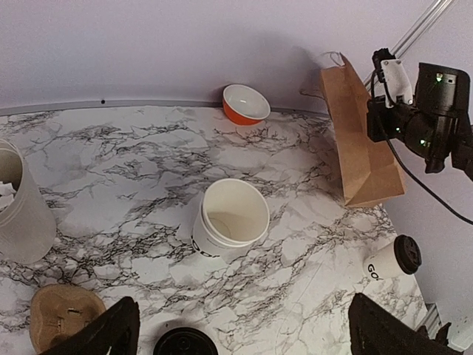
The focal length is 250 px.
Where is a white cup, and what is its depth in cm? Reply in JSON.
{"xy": [232, 221], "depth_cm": 39.0}
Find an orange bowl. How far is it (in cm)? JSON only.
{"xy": [247, 107], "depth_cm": 59.2}
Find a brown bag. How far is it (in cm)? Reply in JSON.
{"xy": [372, 174], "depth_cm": 46.7}
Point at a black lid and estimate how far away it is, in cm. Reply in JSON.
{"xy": [179, 340], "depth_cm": 28.9}
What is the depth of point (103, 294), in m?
0.291
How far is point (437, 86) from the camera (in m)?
0.216
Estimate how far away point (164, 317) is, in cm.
31.0
